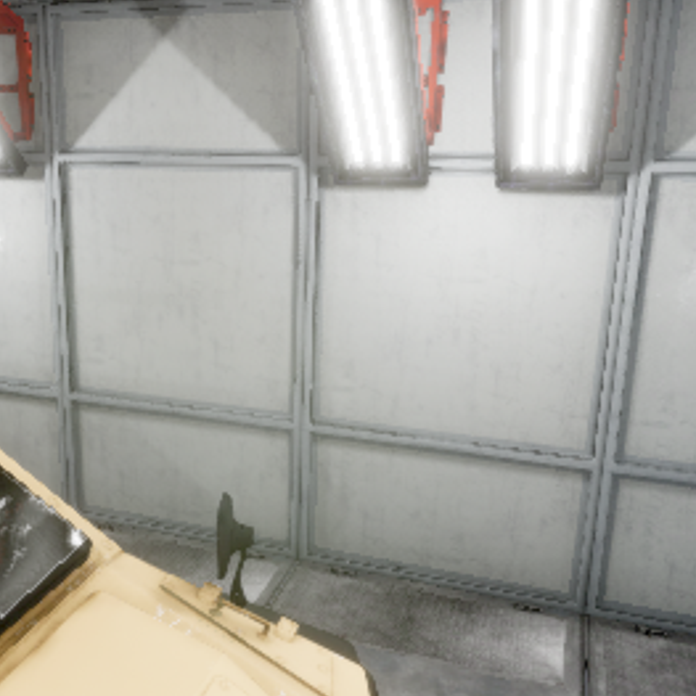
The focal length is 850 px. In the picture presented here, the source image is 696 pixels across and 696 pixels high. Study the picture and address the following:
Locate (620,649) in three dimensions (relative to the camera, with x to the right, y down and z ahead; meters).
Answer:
(1.65, 1.89, 5.57)

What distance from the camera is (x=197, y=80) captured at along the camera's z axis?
5770 millimetres

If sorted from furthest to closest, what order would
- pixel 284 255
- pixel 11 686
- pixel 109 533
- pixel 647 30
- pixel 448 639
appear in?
pixel 109 533 > pixel 284 255 > pixel 448 639 > pixel 647 30 > pixel 11 686

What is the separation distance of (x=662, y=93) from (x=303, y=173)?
217 cm

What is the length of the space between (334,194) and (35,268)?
249 centimetres

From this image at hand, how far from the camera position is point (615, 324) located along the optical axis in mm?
5466

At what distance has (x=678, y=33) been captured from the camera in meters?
5.08

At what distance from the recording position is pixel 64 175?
6.17 metres

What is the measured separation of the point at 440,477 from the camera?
6.02m

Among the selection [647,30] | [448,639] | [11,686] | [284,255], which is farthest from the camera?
[284,255]

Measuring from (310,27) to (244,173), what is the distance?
1.41 m

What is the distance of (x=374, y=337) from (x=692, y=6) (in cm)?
264

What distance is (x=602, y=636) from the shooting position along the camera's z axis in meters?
5.70

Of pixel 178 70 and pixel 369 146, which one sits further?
pixel 178 70

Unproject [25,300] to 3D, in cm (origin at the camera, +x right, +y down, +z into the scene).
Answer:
(-261, -39, 651)

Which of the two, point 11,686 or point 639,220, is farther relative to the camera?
point 639,220

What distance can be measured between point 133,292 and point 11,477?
342cm

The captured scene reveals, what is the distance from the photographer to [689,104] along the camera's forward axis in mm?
5149

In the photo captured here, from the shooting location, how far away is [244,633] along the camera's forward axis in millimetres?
3066

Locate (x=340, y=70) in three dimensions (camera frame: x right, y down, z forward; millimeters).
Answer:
(-75, -1549, 4777)

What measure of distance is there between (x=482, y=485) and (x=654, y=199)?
2.12m

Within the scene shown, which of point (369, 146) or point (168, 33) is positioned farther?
point (168, 33)

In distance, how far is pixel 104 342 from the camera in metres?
6.42
